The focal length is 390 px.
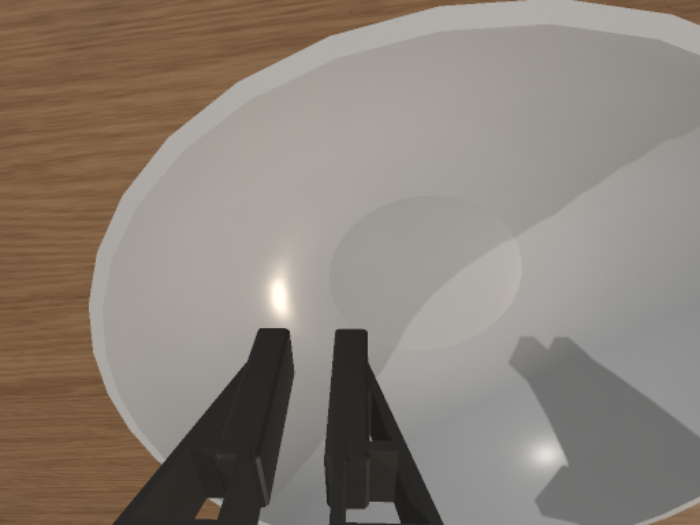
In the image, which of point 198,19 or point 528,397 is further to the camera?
point 528,397

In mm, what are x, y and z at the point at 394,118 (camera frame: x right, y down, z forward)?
(12, -38, 104)

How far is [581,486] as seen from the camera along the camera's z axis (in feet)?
0.48

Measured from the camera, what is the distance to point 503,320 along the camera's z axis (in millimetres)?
160

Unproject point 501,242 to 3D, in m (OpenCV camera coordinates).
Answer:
(0.054, -0.007, 0.141)

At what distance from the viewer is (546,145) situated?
11.0cm

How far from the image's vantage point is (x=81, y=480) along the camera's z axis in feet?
0.85

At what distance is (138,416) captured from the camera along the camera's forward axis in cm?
11.4

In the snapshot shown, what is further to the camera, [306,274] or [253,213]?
[306,274]

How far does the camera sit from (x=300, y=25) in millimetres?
110

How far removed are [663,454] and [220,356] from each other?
15.4cm

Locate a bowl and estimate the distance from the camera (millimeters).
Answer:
(449, 254), 144 millimeters

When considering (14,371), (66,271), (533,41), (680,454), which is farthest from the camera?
(14,371)

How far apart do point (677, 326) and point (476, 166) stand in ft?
0.27

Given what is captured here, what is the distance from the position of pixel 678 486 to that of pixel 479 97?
0.14 metres

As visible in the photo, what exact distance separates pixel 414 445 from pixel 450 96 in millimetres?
144

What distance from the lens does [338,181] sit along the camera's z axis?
126mm

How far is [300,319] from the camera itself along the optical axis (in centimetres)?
16.1
